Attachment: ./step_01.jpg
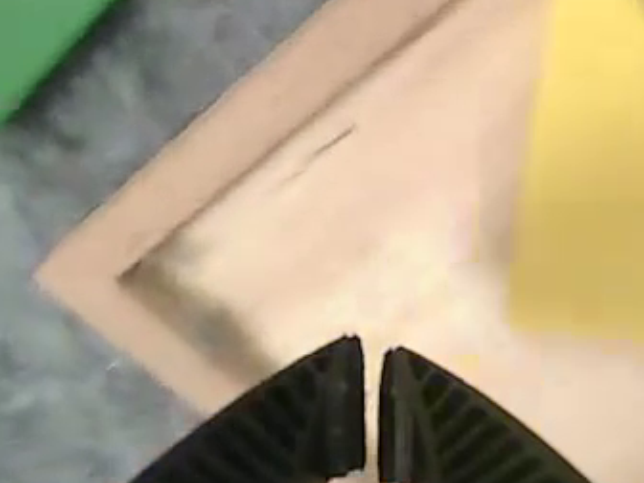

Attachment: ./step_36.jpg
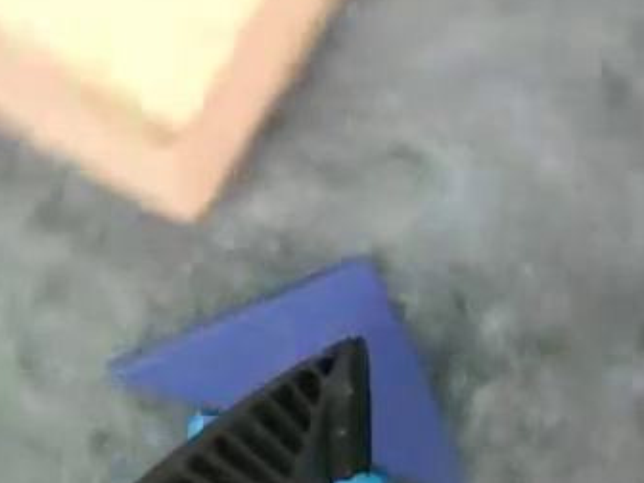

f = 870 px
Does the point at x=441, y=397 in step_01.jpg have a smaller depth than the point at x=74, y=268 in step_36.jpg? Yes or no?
Yes

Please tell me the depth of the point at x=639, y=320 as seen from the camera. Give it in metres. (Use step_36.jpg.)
0.169 m

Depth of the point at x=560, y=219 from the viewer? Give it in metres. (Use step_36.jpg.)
0.166 m

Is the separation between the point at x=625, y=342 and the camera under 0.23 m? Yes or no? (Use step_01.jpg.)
Yes

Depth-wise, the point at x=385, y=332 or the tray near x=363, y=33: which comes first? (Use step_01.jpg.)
The tray near x=363, y=33

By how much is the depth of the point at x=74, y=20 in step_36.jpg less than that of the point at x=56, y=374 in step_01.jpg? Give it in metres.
0.032 m

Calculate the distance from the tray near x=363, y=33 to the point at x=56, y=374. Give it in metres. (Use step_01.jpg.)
0.094 m

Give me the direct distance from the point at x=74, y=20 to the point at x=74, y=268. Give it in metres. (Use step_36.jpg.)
0.041 m

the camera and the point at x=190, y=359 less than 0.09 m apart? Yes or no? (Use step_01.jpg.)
No

